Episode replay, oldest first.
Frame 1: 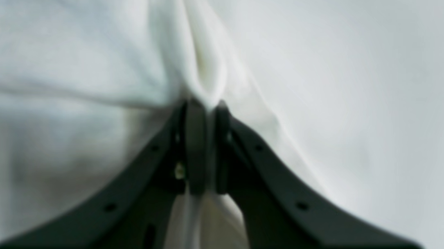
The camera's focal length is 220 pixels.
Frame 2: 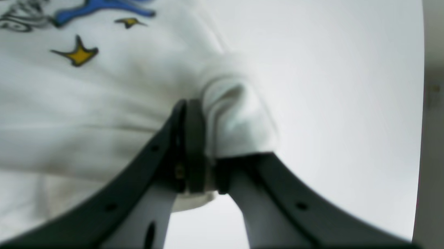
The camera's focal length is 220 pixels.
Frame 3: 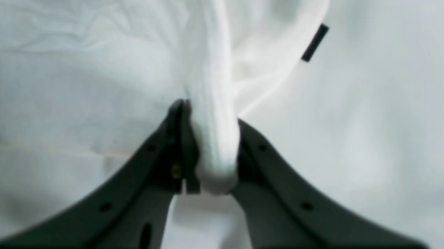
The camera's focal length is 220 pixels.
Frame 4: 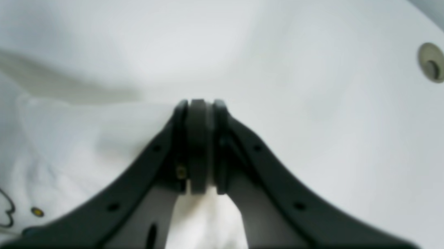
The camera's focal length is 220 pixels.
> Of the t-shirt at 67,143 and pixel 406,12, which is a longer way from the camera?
Pixel 406,12 is farther.
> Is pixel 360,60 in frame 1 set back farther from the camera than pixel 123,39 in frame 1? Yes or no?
Yes
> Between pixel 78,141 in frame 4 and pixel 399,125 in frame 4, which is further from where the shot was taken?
Probably pixel 399,125 in frame 4.
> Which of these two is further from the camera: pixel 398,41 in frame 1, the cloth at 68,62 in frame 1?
The farther one is pixel 398,41 in frame 1.
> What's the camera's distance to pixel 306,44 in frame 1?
Estimated at 0.148 m.
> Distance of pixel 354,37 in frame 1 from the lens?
Roughly 0.152 m from the viewpoint.
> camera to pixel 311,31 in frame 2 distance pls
Somewhere near 0.344 m.
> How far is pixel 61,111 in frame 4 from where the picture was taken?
The depth is 0.233 m.
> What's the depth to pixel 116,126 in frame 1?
It's about 0.114 m away.
